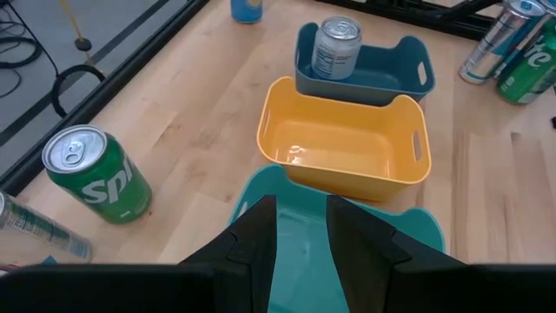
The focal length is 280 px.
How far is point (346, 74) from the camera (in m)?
0.427
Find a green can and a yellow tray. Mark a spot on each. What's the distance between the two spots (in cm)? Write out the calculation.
Green can: pixel (91, 169), depth ≈ 25.5 cm
Yellow tray: pixel (348, 147), depth ≈ 43.4 cm
Gap in the image plane ≈ 27.9 cm
Depth gap = 43.4 - 25.5 = 17.9 cm
Distance = √(gap in the image plane² + depth gap²) = √(27.9² + 17.9²) = 33.1 cm
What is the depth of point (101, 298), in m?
0.035
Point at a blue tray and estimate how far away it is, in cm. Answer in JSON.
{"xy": [306, 291], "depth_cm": 31.8}
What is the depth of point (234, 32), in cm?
58.1
